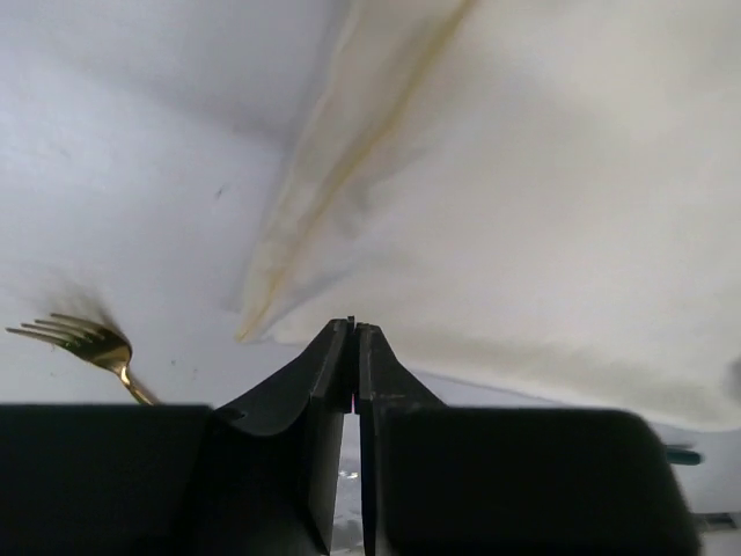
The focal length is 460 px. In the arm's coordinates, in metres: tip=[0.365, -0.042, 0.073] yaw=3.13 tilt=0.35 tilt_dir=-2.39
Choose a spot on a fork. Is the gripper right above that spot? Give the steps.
Fork: pixel (98, 344)
Spot straight below the gripper: (321, 236)
Offset right in the image ≈ -0.105 m
Offset up in the image ≈ -0.045 m
Image right, in the arm's axes = (cos(yaw), sin(yaw)) = (cos(3.13), sin(3.13)) = (-1.000, 0.012)
Image up, in the arm's axes = (-sin(yaw), cos(yaw)) = (-0.012, -1.000)
Move = offset right * image right + offset up * image up = -0.105 * (-1.000, 0.012) + (-0.045) * (-0.012, -1.000) = (0.106, 0.044) m
New position = tip + move = (0.365, -0.042) + (0.106, 0.044) = (0.471, 0.002) m
Distance to move = sqrt(0.106^2 + 0.044^2) = 0.115 m
Lined up (within 0.02 m)? 0.115 >= 0.02, so no
